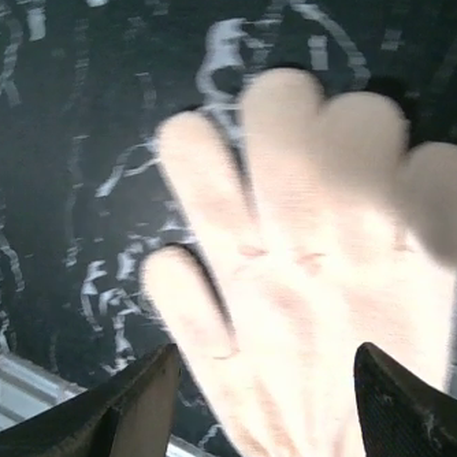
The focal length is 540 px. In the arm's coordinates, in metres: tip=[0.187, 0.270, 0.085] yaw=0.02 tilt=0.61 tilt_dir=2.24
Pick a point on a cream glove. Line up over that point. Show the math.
Cream glove: pixel (334, 249)
Where the gripper would land: (337, 275)
Offset right in the picture ≈ -0.002 m
Offset up in the picture ≈ 0.011 m
Picture right, in the arm's axes = (cos(yaw), sin(yaw)) = (cos(0.02), sin(0.02)) = (1.000, 0.020)
Picture up, in the arm's axes = (-sin(yaw), cos(yaw)) = (-0.020, 1.000)
Move = offset right * picture right + offset up * picture up = -0.002 * (1.000, 0.020) + 0.011 * (-0.020, 1.000) = (-0.002, 0.011) m
New position = tip + move = (0.187, 0.270) + (-0.002, 0.011) = (0.185, 0.281) m
Distance to move = sqrt((-0.002)^2 + 0.011^2) = 0.011 m
Lined up before the move (within 0.02 m)? 0.011 < 0.02, so yes
